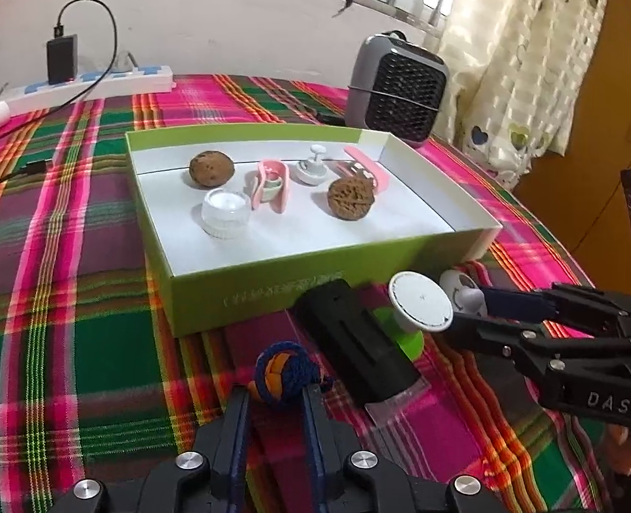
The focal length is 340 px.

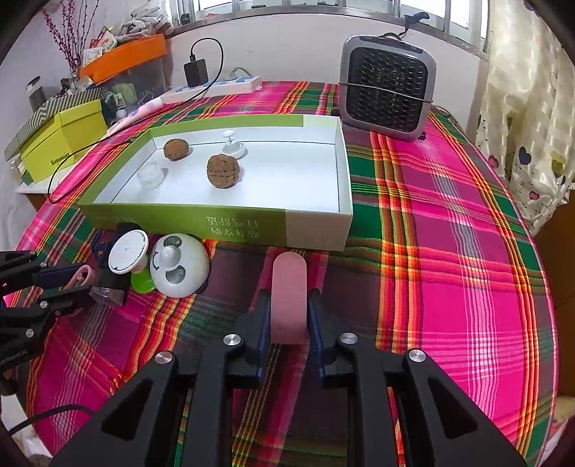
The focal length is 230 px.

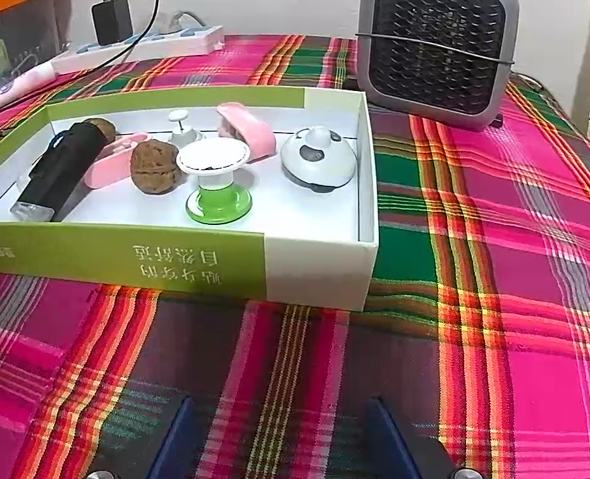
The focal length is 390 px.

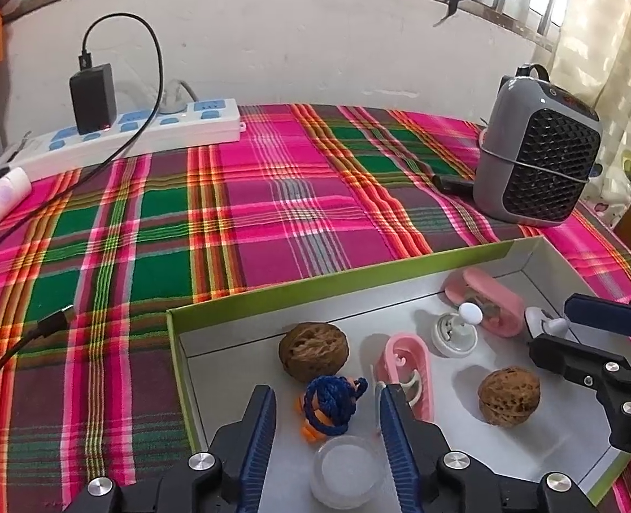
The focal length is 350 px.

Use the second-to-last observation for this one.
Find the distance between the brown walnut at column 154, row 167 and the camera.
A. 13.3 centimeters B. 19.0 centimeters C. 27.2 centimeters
B
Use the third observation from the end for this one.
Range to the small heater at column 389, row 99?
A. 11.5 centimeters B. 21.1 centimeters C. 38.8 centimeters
B
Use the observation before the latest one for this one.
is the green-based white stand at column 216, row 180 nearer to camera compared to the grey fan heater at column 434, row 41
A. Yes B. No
A
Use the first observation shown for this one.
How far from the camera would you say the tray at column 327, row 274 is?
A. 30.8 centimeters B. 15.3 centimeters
B
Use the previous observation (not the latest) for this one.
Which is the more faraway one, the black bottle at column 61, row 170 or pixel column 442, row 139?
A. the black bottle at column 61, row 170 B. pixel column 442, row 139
B
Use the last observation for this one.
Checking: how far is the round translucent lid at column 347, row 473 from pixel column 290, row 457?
2.8 centimeters
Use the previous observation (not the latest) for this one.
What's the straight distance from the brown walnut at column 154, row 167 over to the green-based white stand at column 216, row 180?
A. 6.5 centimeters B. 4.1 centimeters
B
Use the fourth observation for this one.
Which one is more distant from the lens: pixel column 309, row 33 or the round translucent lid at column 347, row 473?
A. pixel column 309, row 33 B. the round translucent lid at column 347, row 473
A
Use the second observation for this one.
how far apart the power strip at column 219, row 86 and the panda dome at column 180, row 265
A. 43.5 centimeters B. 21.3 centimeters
A
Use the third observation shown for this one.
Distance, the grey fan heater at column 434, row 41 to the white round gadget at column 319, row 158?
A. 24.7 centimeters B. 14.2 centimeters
B
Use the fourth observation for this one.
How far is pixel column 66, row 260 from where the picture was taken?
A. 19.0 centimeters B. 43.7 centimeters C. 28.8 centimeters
A
